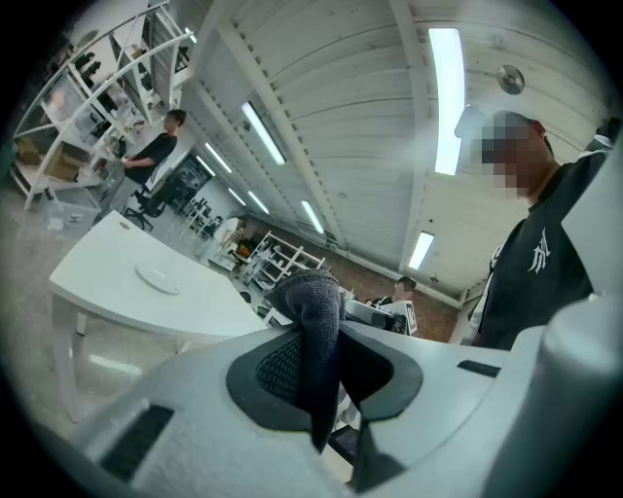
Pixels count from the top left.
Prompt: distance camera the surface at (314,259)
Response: 503.6 cm.

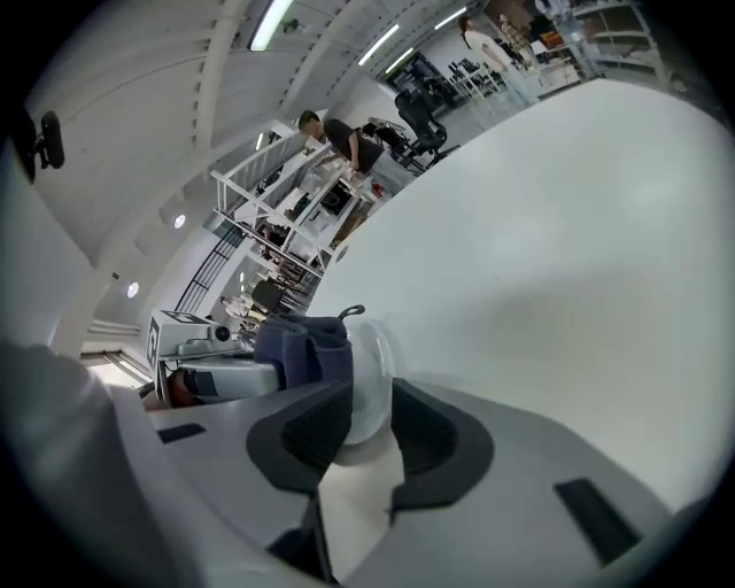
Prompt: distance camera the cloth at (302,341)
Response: 11.2 cm.

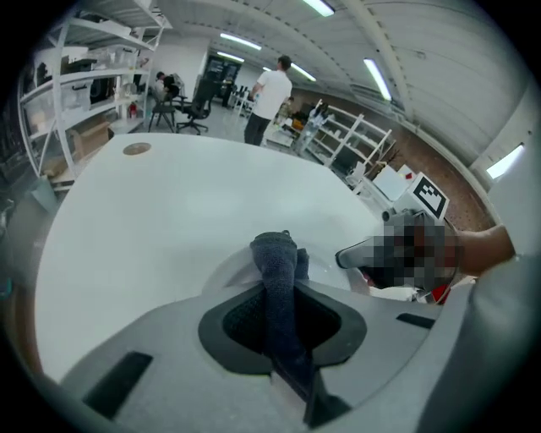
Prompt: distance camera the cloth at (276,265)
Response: 7.8 cm.

